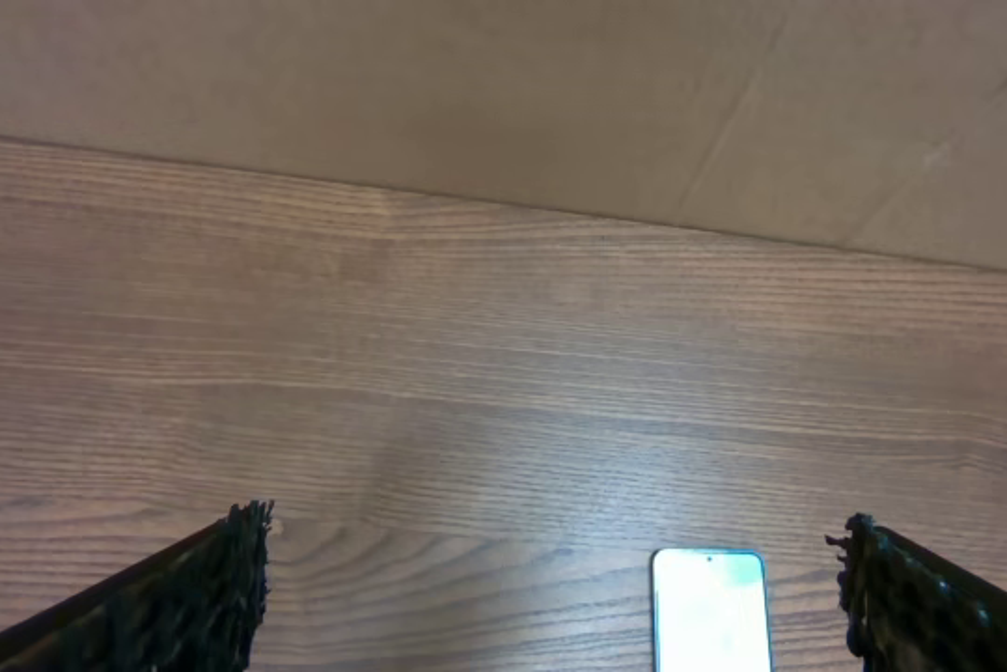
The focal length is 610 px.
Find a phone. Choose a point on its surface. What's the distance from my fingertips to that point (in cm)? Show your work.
Where the fingertips would meet: pixel (555, 552), depth ~ 9.5 cm
Phone: pixel (705, 579), depth ~ 39.7 cm
Ahead = object depth - fingertip depth = 39.7 - 9.5 = 30.2 cm
Right of the fingertips ~ 9.6 cm
Down from the fingertips ~ 12.5 cm
Distance = sqrt(ahead**2 + right**2 + down**2) = sqrt(30.2**2 + 9.6**2 + 12.5**2) = 34.1 cm
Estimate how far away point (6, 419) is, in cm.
38.9
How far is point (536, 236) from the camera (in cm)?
48.0
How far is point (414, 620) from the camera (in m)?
0.376
